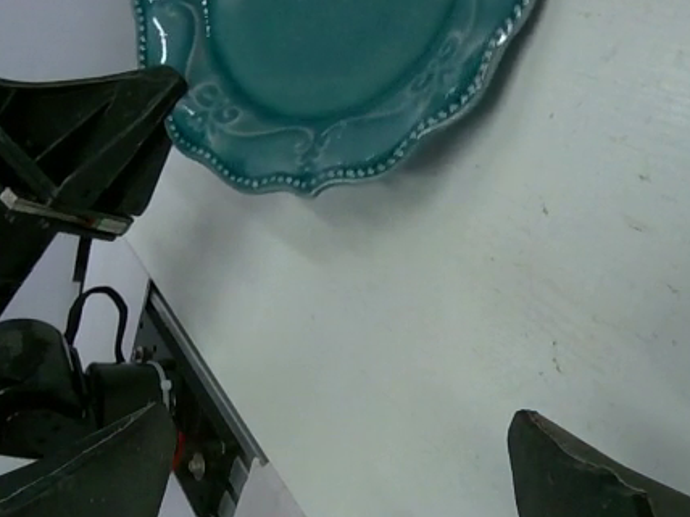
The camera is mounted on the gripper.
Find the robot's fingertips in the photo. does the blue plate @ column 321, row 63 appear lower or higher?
higher
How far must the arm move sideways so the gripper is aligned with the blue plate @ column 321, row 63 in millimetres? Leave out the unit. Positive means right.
-15
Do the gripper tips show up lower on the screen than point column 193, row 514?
no
